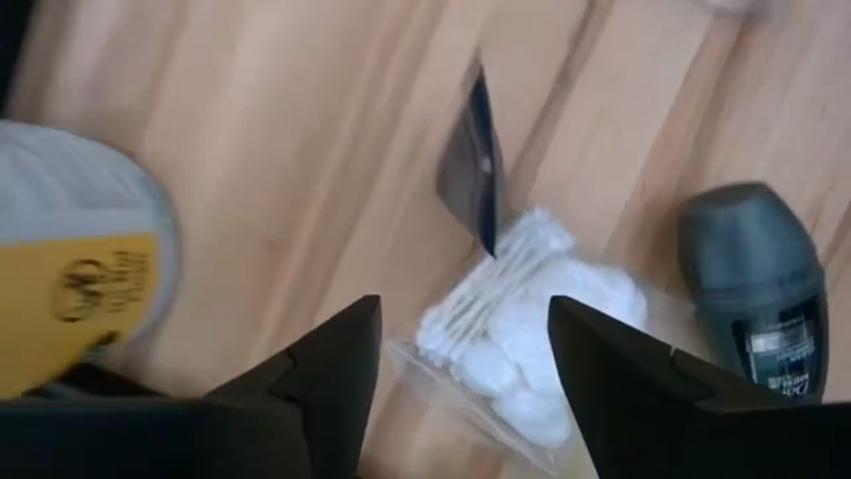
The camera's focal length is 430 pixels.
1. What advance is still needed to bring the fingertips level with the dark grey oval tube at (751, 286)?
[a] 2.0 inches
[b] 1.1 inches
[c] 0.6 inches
[a]
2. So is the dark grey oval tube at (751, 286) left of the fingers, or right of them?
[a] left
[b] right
[b]
